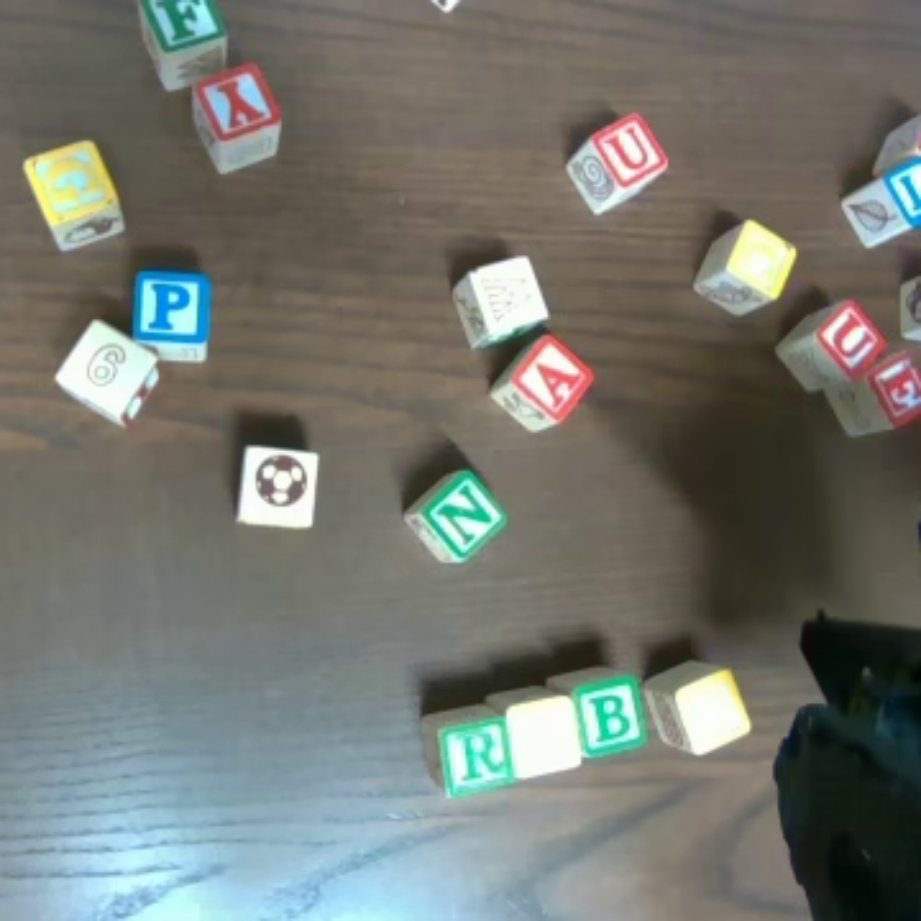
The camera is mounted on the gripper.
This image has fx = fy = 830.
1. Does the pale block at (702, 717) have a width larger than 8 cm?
No
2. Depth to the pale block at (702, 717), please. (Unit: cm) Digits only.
36.0
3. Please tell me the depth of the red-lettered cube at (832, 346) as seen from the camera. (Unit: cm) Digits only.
39.8
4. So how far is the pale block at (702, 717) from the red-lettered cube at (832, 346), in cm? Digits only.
18.8
